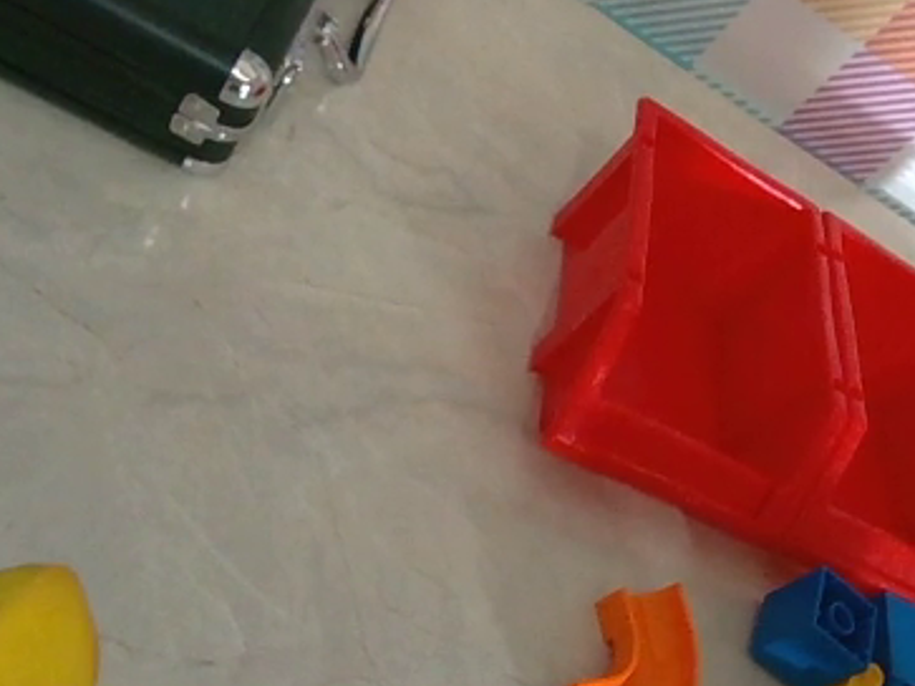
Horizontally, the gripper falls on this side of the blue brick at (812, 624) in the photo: left
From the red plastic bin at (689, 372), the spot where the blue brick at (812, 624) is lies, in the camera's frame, 4 centimeters to the right, 9 centimeters down and 11 centimeters back.
